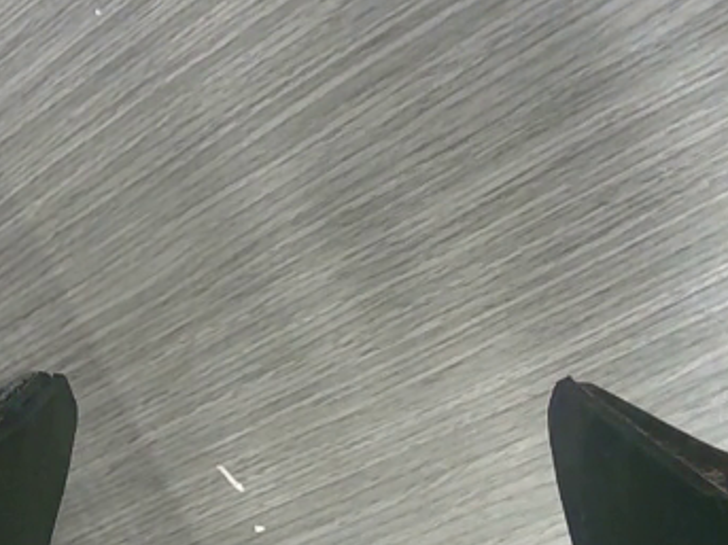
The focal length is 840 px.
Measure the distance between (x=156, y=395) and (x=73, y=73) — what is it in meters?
0.102

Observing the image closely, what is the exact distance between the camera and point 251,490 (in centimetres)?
25.2

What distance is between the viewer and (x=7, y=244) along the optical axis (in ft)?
0.871

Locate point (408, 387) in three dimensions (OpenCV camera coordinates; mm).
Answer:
(12, 32, 235)

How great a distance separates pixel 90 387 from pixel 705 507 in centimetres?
21.3

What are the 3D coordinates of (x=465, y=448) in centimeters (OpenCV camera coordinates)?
(2.8, 4.9, 23.2)

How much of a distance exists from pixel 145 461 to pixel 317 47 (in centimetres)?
13.8

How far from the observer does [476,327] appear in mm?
228

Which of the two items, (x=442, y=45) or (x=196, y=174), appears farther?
(x=196, y=174)

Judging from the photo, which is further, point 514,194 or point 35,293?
point 35,293

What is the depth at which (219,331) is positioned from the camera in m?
0.248

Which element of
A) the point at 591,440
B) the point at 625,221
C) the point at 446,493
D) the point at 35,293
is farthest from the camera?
the point at 35,293

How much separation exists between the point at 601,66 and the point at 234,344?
0.418 feet

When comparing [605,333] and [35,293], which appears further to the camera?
[35,293]

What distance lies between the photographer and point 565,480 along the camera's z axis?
0.142 meters

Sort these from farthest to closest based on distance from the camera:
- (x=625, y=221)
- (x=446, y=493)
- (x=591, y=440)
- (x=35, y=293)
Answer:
(x=35, y=293) > (x=446, y=493) > (x=625, y=221) > (x=591, y=440)

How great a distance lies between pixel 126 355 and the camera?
258 mm

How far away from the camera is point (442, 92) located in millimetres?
223

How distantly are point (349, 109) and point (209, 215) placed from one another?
52mm

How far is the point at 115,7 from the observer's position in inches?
9.65

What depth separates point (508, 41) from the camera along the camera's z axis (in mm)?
217

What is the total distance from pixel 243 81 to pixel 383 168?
0.157 feet

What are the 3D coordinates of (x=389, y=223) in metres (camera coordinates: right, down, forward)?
(0.007, -0.013, 0.231)
